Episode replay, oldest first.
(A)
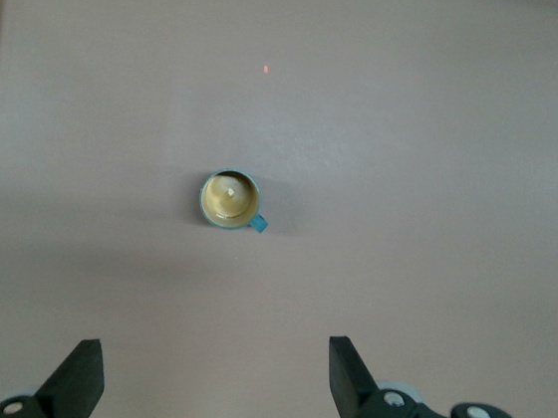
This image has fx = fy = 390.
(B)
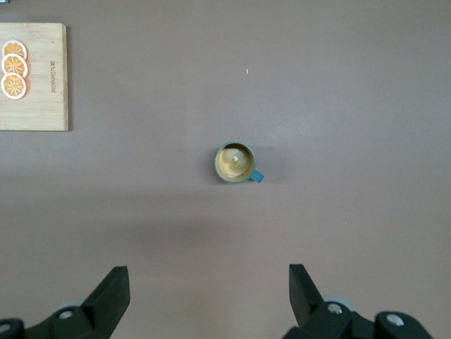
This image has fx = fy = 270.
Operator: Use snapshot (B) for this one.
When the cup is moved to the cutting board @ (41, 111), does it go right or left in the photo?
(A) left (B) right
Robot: (A) left
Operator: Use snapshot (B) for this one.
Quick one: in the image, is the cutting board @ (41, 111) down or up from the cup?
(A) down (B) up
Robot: (B) up
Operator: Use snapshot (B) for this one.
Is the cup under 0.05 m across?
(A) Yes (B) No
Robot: (B) No
